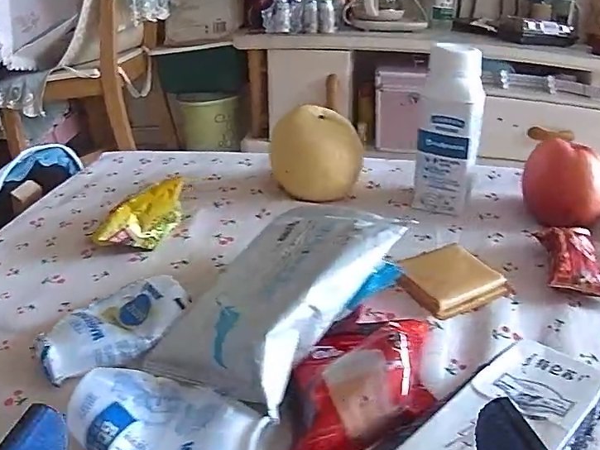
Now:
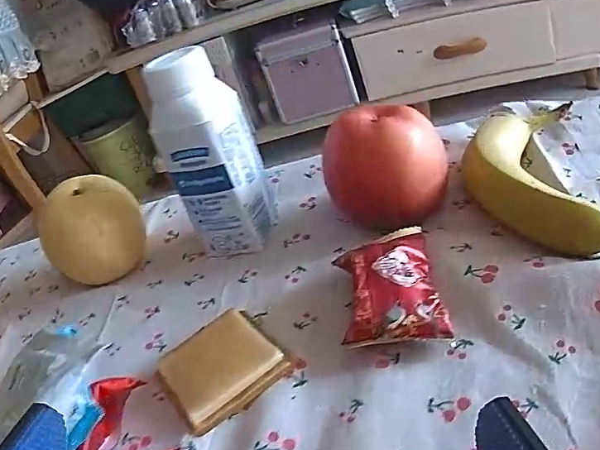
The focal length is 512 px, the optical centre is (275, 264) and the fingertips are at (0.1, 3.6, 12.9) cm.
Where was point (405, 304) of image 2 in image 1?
[590, 270]
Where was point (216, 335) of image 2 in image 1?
[449, 256]
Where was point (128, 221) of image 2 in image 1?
[356, 158]
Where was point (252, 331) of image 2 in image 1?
[477, 260]
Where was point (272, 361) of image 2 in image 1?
[498, 282]
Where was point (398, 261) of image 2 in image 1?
[584, 243]
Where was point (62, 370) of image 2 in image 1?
[375, 229]
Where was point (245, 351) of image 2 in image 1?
[477, 270]
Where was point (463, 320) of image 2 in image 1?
out of view
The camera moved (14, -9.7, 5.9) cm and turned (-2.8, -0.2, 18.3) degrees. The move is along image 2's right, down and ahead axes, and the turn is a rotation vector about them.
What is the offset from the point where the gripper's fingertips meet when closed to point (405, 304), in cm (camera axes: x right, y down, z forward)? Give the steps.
Same point in image 1: (590, 270)
Lens distortion: too large to triangulate
Estimated depth ≈ 23.7 cm
Right of the camera ≈ 6.2 cm
Down from the camera ≈ 1.9 cm
Offset = (right, down, depth) - fingertips = (6.2, 1.9, 23.7) - (0.1, 3.6, 12.9) = (6.1, -1.7, 10.8) cm
Would closing now pinch that exact spot? no
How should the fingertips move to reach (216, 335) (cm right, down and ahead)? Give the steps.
Same point in image 1: (449, 256)
Lens distortion: small
Without the rotation = (449, 256) rotated by (2.8, 0.2, -18.3) degrees = (436, 176)
Disparity in x = 436 - 216 = 220 px
Pixels from centre = 436 - 275 = 161 px
Depth = (focal length × move right - pixels from centre × move ahead) / disparity = (512 × 14 - 161 × 5.9) / 220 = (7168 - 949.9) / 220 = 6218.1 / 220 = 28.3 cm
Right of the camera = (x - centre x) × depth / focal length = (216 - 275) × 28.3 / 512 = -3.3 cm
Down from the camera = (y - centre y) × depth / focal length = (335 - 264) × 28.3 / 512 = 3.9 cm
Offset = (right, down, depth) - fingertips = (-3.3, 3.9, 28.3) - (0.1, 3.6, 12.9) = (-3.4, 0.3, 15.4) cm
Would closing now pinch that exact spot? no
